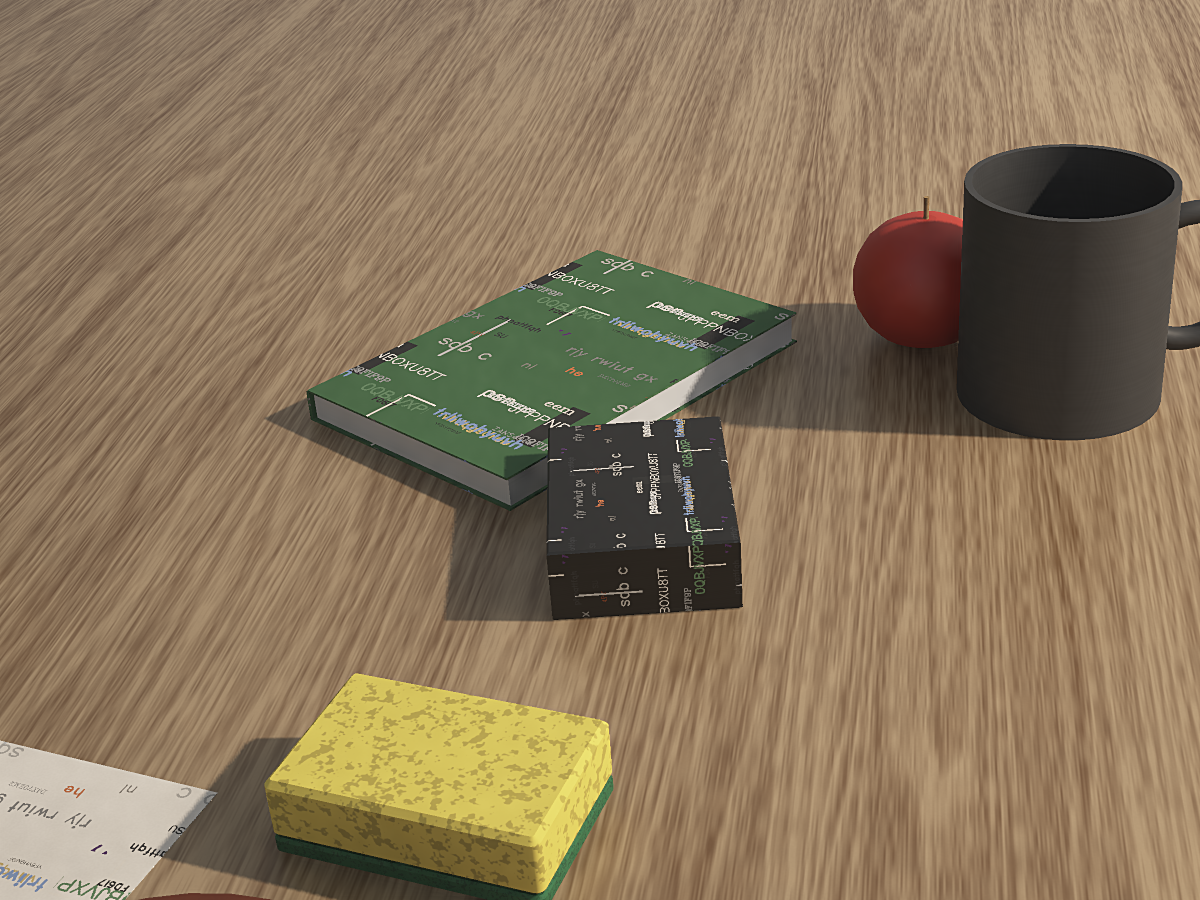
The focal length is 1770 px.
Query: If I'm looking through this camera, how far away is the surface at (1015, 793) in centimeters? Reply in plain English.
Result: Depth: 54.4cm.
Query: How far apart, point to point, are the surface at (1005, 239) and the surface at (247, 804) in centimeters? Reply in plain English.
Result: Approximately 36.1cm.
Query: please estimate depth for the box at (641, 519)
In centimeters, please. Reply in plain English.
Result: About 64.1cm.
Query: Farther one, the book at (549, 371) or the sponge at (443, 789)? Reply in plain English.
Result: Probably the book.
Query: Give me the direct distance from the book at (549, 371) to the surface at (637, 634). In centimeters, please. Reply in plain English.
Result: Looks like 18.3cm.
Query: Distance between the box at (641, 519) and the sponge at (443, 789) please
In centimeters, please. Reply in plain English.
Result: roughly 15.4cm
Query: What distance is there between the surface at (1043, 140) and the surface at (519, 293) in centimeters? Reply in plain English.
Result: 35.9cm
